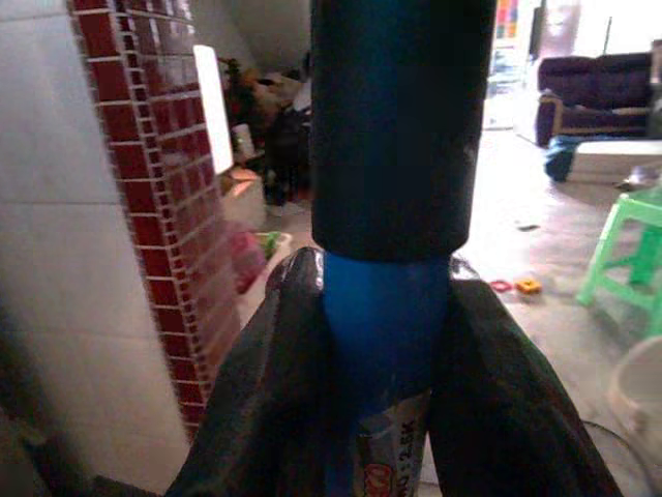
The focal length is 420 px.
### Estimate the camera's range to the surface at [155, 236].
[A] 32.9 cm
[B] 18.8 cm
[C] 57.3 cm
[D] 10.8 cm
[C]

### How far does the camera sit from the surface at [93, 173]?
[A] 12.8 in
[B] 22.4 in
[B]

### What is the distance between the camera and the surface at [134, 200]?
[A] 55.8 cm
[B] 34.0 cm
[A]

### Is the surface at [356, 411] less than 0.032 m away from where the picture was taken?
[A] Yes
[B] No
[B]

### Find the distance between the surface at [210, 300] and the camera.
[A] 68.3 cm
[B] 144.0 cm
[A]

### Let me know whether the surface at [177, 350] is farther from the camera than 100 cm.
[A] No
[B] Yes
[A]

